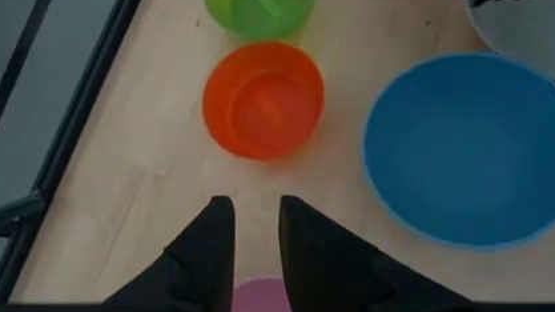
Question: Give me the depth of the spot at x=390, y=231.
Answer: 40.9 cm.

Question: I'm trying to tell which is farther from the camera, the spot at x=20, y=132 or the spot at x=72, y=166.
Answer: The spot at x=20, y=132.

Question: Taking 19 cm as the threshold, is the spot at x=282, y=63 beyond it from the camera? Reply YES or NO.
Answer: YES.

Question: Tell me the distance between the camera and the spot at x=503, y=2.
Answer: 42.7 cm.

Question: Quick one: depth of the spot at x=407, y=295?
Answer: 6.4 cm.

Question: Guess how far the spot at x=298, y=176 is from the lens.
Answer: 43.5 cm.

